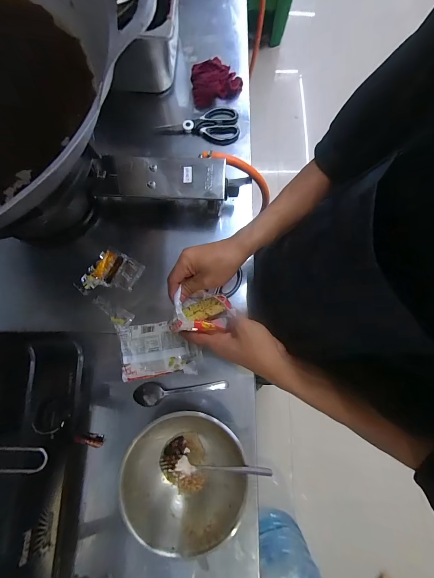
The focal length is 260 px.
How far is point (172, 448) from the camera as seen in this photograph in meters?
0.465

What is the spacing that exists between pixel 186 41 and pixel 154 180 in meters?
0.429

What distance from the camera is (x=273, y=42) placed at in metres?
1.660

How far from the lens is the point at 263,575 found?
0.968 m

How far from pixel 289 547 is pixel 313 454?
58.1 cm

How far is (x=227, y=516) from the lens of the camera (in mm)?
396

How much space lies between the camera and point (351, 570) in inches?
48.95

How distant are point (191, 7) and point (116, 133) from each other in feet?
1.293

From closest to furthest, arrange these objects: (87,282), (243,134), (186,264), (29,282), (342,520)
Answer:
(186,264) < (87,282) < (243,134) < (29,282) < (342,520)

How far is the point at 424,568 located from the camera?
135.2cm

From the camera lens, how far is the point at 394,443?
281 mm

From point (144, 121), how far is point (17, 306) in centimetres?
59.0

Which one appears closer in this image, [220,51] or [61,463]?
[61,463]

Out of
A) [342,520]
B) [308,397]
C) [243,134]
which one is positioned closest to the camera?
[308,397]

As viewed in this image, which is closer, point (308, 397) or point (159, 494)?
point (308, 397)

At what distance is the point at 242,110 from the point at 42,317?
77.2cm

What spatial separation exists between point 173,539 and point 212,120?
0.786m

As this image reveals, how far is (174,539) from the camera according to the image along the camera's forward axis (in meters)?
0.396

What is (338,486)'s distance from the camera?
1419 mm

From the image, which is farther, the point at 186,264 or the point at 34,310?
the point at 34,310

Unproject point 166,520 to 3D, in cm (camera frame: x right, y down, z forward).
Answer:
(-8.0, 36.9, 41.4)

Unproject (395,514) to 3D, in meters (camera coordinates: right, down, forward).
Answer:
(1.011, 1.281, 1.477)

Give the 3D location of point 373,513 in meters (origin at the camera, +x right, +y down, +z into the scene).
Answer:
(0.862, 1.241, 1.436)
